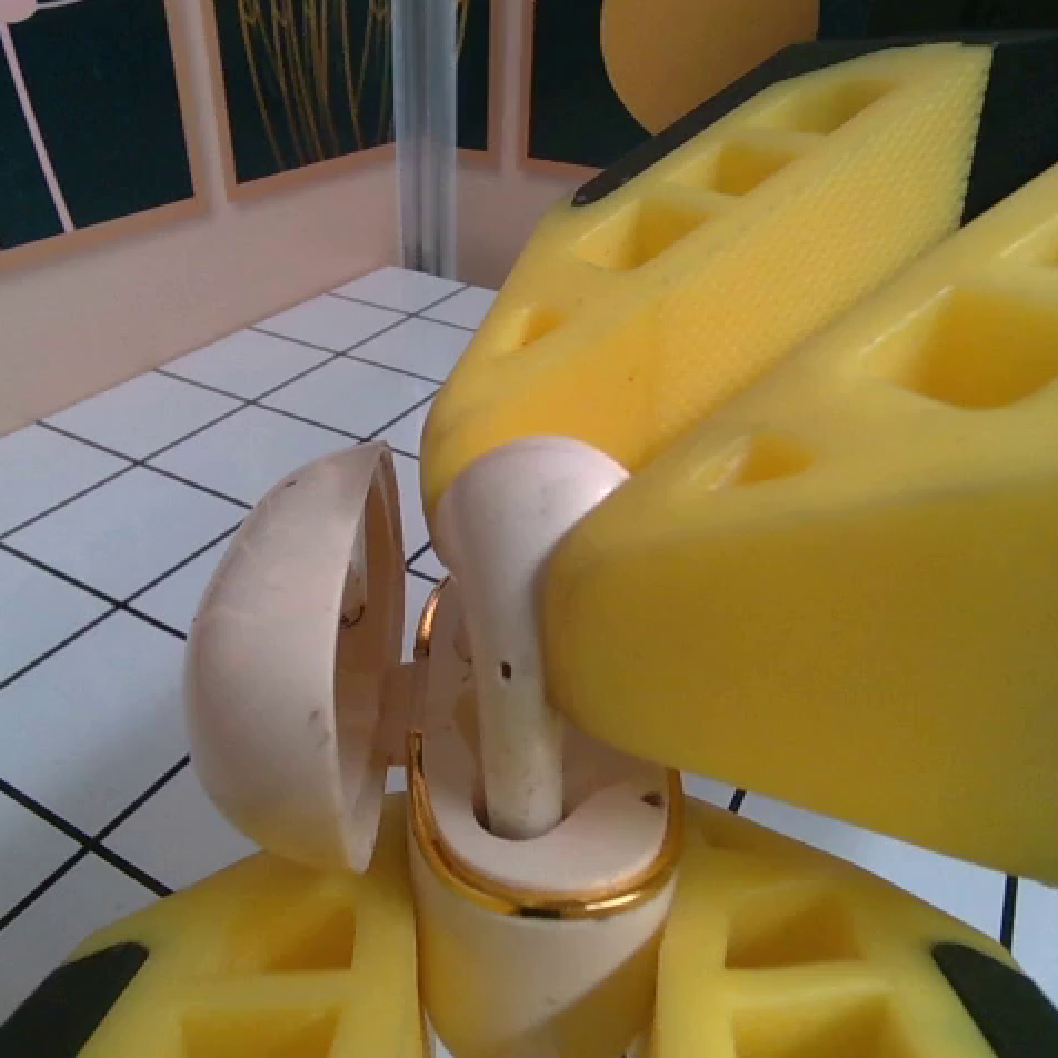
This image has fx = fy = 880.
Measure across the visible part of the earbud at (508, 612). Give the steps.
Real size ≈ 2.4 cm
Opposite edges: (480, 757), (543, 439)
Apparent size = √((543 - 480)² + (757 - 439)²) = 324 px
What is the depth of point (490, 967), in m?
0.065
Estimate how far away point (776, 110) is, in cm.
8.5
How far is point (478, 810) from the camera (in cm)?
6.9
